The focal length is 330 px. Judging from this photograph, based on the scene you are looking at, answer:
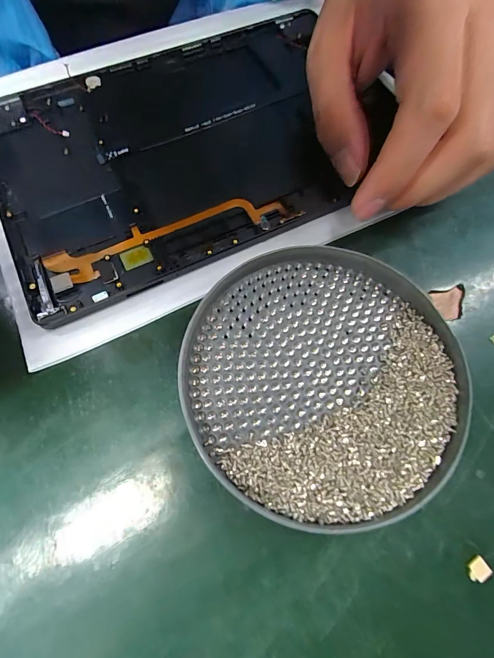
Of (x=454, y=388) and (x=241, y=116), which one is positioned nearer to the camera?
(x=454, y=388)

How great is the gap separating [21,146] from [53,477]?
184 mm

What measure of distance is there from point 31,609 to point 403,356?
17.1 cm

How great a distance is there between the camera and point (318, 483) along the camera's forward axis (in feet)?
0.402

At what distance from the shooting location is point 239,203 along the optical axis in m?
0.181

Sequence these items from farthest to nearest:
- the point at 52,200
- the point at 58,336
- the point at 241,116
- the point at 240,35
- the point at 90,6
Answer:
the point at 90,6 > the point at 240,35 > the point at 241,116 > the point at 52,200 > the point at 58,336

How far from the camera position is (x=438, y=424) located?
0.425 feet

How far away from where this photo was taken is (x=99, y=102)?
0.207m

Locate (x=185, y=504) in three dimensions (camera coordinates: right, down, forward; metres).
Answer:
(-0.024, 0.068, 0.128)

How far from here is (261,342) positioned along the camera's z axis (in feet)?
0.484

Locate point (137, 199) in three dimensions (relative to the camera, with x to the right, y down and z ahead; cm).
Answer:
(-6.0, -7.1, 18.1)

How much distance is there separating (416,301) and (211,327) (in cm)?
9.2

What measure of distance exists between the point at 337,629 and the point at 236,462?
0.220 ft

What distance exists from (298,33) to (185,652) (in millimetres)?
348

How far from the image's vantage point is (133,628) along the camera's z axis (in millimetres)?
117

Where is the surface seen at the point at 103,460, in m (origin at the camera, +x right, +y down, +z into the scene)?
(-0.059, 0.054, 0.136)

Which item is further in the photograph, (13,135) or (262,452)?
(13,135)

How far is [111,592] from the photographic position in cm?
12.0

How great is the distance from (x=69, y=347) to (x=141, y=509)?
0.078 meters

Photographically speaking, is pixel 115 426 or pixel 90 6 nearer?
pixel 115 426

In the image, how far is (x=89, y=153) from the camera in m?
0.191

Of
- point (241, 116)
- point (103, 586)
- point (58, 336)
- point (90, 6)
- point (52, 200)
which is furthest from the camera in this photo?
point (90, 6)

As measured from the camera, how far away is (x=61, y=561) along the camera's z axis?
0.124 meters
